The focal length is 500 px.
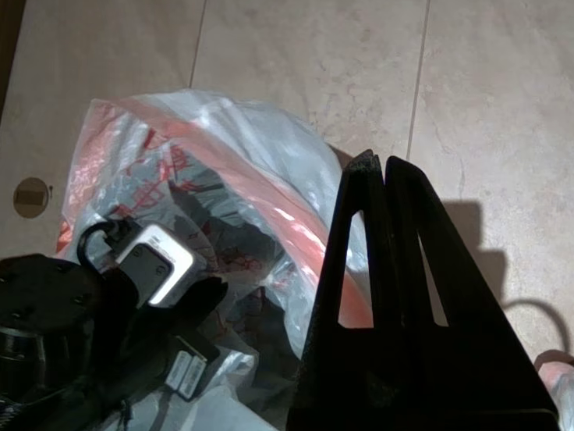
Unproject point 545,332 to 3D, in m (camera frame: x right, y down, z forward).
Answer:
(0.287, 0.130, 0.529)

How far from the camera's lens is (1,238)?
0.788 m

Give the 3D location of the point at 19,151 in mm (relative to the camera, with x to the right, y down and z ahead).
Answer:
(-390, -95, 786)

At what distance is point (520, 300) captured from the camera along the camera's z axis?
0.539 m

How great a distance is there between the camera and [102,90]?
0.742 meters

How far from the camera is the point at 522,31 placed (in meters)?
0.542

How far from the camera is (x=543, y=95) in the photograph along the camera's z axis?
534 mm

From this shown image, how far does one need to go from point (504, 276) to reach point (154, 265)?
1.328ft

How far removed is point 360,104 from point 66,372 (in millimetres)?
448

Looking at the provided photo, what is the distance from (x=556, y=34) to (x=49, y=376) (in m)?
0.576

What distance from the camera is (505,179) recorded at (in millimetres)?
547

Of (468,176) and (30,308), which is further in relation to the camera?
(468,176)

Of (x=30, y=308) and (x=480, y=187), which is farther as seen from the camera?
(x=480, y=187)

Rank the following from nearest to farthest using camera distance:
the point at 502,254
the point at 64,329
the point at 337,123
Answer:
the point at 64,329 < the point at 502,254 < the point at 337,123

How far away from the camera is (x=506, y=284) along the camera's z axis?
0.546 m

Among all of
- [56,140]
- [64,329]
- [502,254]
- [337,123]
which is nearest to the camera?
[64,329]

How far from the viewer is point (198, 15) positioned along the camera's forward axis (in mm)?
688

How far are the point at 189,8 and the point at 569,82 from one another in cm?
49.9

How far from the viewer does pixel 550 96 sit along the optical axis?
0.532 metres

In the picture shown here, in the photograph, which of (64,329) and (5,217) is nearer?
(64,329)

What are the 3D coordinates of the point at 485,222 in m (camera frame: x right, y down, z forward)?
(0.229, 0.008, 0.554)

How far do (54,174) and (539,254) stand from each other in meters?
0.662

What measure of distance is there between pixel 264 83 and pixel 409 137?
202mm
